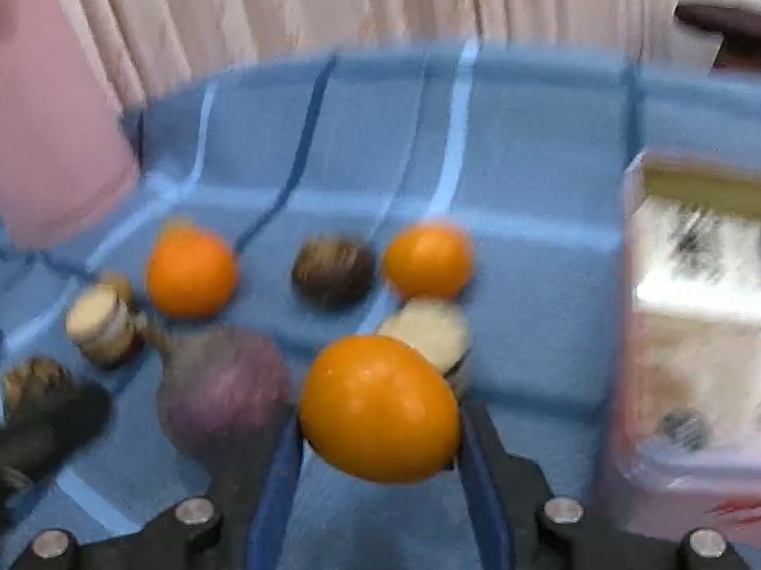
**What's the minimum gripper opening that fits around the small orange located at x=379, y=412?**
roughly 38 mm

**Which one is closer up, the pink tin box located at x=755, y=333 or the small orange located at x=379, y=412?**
the small orange

